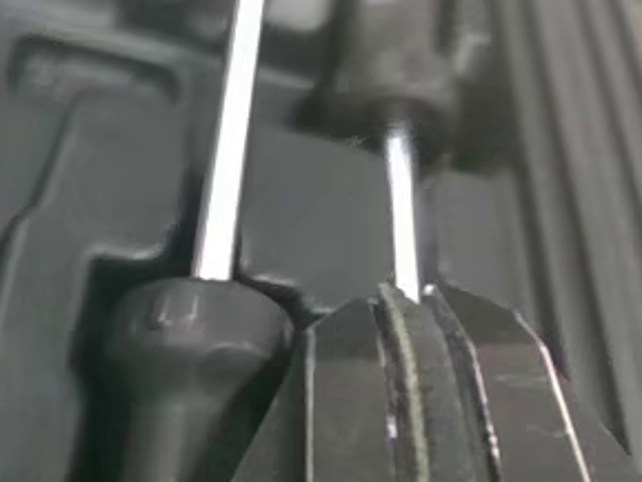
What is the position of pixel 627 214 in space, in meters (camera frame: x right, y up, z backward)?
(0.044, 0.004, -0.125)

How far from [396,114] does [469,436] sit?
70 millimetres

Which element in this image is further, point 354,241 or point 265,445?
point 354,241

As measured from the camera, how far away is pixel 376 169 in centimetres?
12.1

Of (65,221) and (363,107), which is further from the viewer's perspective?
(363,107)

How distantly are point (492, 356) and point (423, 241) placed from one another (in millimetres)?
41

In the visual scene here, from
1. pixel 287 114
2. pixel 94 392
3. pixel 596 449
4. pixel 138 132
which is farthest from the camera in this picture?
pixel 287 114

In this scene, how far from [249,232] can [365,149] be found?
0.025m

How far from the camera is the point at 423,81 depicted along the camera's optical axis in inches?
5.17

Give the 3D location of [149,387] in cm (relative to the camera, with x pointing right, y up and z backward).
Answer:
(-1.8, -1.5, -9.1)

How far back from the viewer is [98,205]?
105 millimetres

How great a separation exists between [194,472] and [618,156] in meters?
0.082

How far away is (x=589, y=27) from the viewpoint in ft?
0.486

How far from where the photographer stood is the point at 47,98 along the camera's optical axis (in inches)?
4.58

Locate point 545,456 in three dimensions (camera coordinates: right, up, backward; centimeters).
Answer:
(1.7, -1.6, -6.5)

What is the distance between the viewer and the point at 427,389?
75 mm

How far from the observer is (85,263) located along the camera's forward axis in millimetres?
99

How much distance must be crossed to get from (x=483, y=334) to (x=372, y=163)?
0.141 feet

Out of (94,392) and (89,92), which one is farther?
(89,92)

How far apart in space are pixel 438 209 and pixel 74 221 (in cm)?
4.8

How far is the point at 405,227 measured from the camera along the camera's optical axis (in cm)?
11.7

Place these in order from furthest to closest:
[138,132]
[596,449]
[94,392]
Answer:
[138,132] → [94,392] → [596,449]

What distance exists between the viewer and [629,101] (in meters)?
0.138
